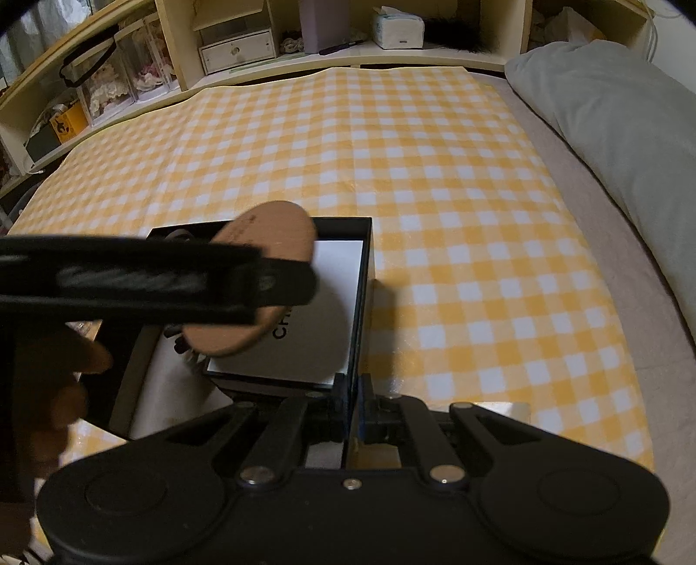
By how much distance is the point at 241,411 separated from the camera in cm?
8.2

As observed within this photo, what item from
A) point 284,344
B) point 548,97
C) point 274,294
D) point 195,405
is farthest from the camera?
point 548,97

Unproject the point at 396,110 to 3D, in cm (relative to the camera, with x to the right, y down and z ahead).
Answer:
(6.0, -27.7, 40.7)

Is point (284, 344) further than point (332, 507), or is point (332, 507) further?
point (284, 344)

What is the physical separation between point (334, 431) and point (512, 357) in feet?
0.59

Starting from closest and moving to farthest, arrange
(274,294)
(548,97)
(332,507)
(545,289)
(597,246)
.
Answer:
1. (332,507)
2. (274,294)
3. (545,289)
4. (597,246)
5. (548,97)

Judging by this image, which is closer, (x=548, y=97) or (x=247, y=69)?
(x=548, y=97)

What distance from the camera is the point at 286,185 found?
0.34m

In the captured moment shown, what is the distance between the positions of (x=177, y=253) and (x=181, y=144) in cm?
46.4

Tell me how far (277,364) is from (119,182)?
456 mm

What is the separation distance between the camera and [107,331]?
0.19m

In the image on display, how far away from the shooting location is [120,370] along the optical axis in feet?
0.67

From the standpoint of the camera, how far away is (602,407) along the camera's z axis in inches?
7.44

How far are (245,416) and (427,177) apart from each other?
320 millimetres

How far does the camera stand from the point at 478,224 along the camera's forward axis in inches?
11.50

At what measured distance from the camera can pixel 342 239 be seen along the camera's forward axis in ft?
0.76

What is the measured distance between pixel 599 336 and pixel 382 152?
0.31 metres

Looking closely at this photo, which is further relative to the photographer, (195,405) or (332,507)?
(195,405)

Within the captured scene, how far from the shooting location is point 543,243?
27.5 cm

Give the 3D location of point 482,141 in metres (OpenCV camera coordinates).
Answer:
(0.167, -0.210, 0.363)

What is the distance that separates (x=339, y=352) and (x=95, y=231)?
0.42 m

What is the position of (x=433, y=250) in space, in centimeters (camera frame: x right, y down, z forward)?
(7.0, -4.5, 28.0)

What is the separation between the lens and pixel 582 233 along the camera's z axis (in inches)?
11.14
